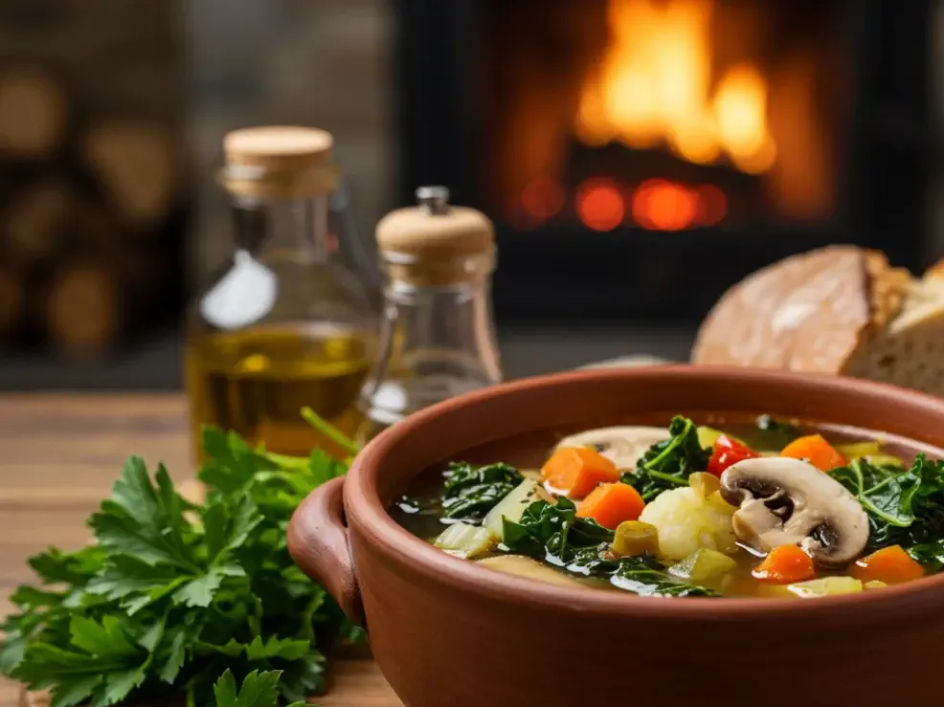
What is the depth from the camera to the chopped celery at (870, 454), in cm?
88.8
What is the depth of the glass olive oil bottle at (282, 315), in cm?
101.7
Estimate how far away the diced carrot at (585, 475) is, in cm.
85.4
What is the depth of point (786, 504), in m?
0.817
